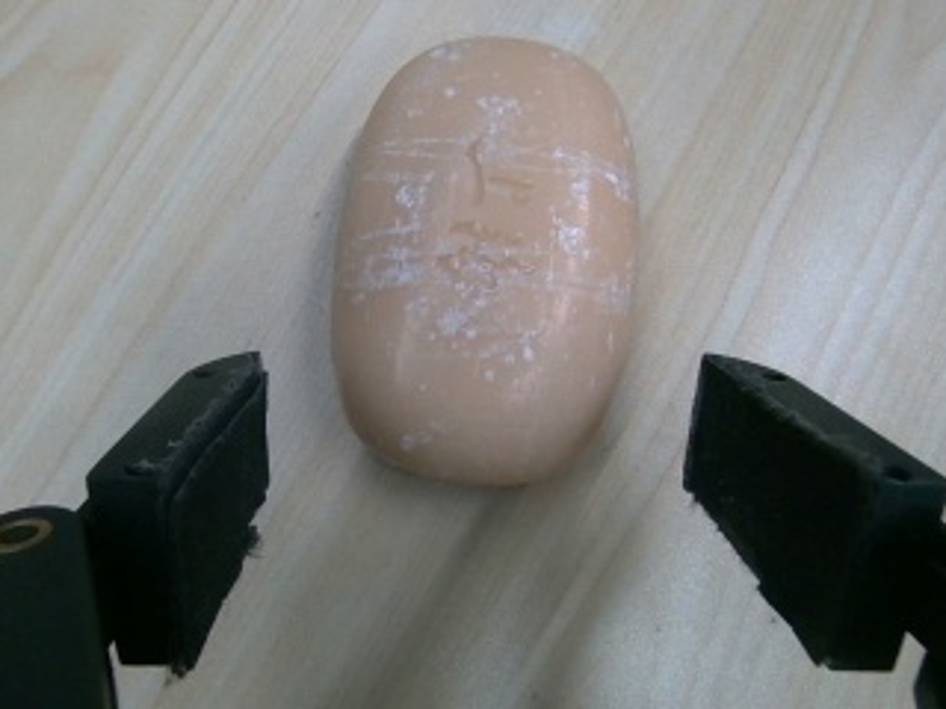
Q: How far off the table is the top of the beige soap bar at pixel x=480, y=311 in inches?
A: 1.1 inches
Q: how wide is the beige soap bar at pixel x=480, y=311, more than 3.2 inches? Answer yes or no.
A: no
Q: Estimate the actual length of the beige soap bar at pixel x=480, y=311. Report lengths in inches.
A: 3.4 inches
